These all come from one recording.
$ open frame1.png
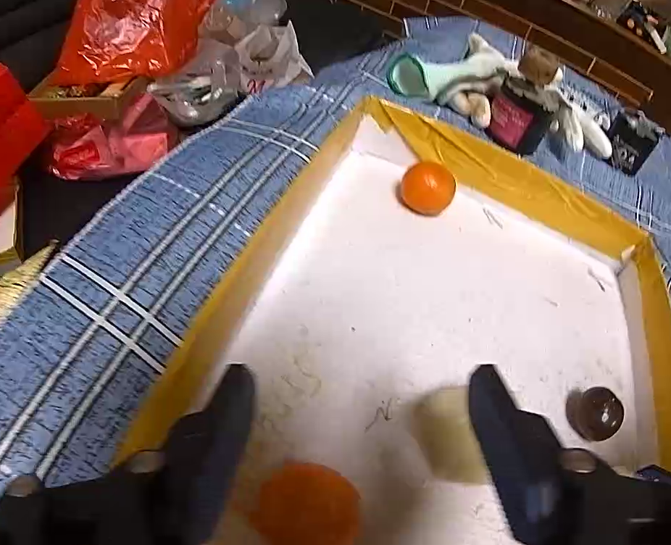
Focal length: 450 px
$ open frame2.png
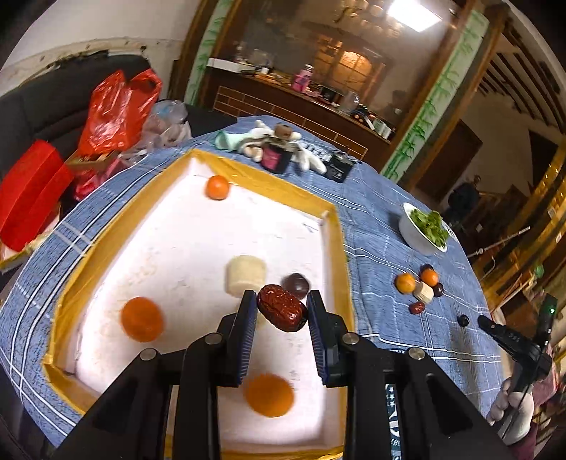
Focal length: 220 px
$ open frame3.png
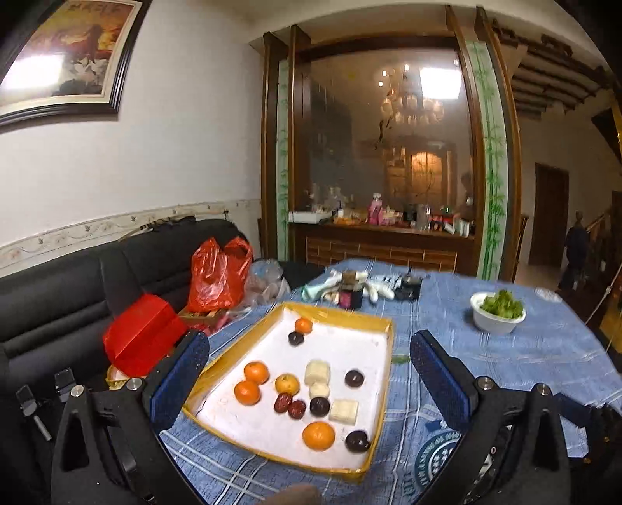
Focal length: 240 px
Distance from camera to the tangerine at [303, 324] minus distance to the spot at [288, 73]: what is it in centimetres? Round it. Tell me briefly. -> Close to -92cm.
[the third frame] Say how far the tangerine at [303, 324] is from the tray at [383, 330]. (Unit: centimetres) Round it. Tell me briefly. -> Around 15cm.
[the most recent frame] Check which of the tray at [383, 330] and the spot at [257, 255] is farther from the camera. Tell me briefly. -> The spot at [257, 255], I'd say.
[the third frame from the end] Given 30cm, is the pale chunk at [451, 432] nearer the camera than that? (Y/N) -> Y
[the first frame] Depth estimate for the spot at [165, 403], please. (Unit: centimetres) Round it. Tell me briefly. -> Estimated at 13cm.
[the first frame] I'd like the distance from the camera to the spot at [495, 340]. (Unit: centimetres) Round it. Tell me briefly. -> Looks like 22cm.
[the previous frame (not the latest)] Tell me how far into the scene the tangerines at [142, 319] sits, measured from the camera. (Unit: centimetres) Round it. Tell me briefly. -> Roughly 12cm from the viewpoint.
